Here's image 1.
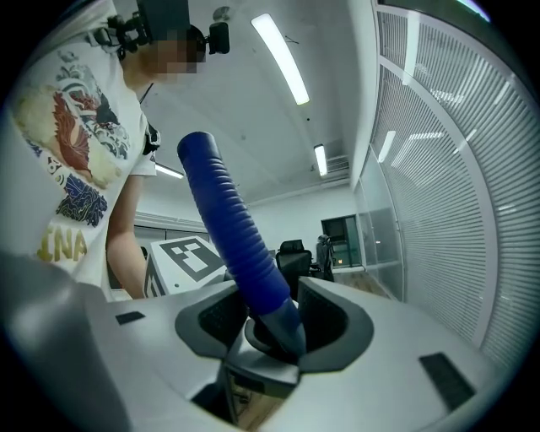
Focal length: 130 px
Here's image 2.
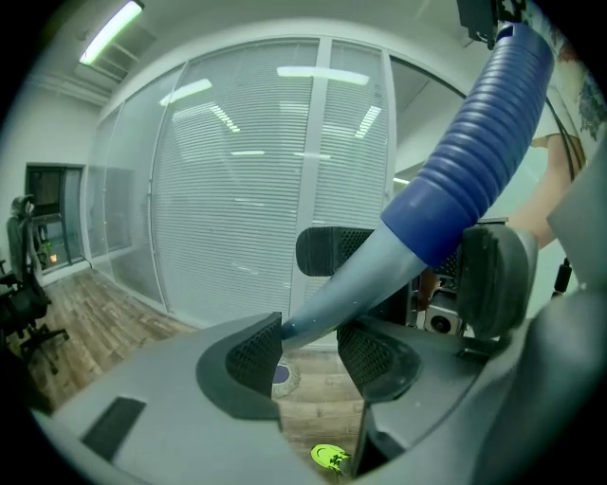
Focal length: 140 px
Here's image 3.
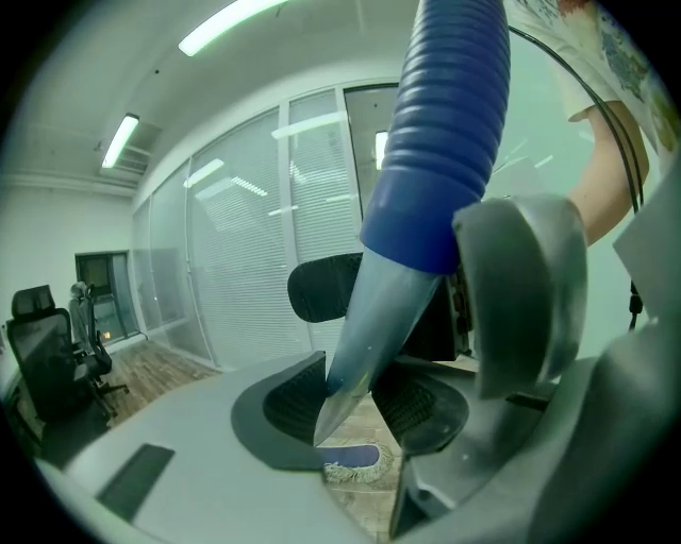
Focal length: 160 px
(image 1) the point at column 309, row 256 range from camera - 1.62m
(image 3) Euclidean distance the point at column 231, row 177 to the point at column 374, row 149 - 2.54m
